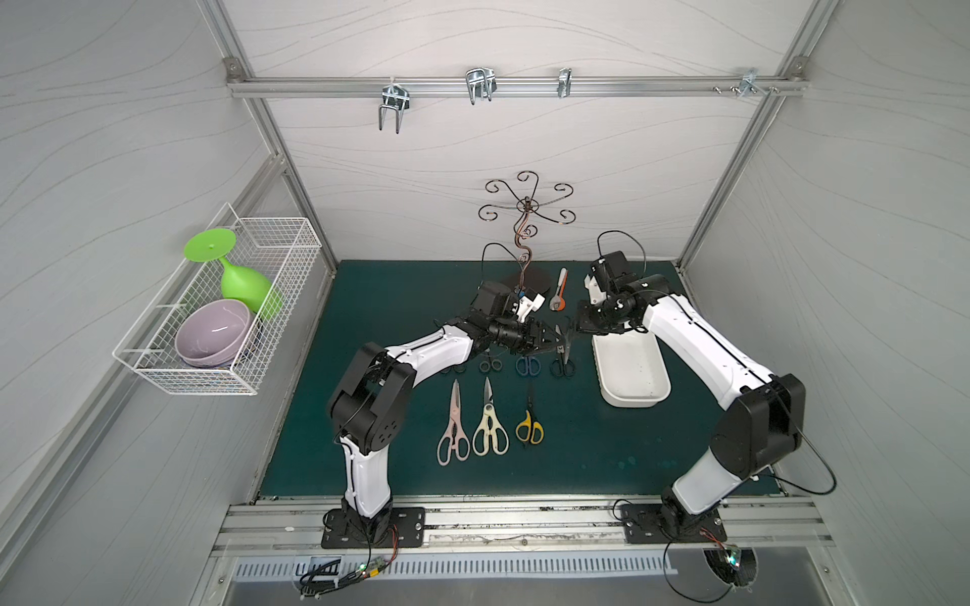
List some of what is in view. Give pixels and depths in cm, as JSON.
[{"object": "pink scissors", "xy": [457, 440], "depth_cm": 86.3}, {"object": "small black scissors", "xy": [497, 364], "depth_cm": 99.0}, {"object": "metal loop hook", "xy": [481, 83], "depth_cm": 78.2}, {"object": "aluminium top rail", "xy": [236, 85], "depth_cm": 77.9}, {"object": "green plastic goblet", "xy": [264, 299], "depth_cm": 62.7}, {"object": "lilac bowl", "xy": [213, 335], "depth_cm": 63.6}]
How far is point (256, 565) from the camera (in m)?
0.72
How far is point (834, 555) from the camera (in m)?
0.73
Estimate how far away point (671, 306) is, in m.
0.57
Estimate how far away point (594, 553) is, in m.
0.73
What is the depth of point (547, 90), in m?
0.82
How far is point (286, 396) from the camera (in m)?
1.00
